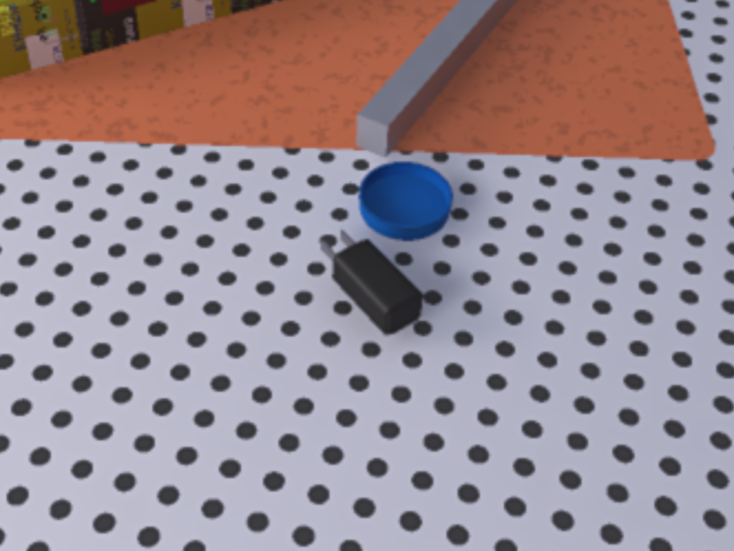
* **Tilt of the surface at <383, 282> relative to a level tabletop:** 1 degree
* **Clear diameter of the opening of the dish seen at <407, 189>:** 1.9 inches
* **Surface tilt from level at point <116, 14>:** 90 degrees
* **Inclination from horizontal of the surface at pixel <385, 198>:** 0 degrees
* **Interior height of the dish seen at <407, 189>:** 0.3 inches
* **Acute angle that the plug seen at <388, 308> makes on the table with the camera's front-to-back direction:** 39 degrees
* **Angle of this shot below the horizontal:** 49 degrees
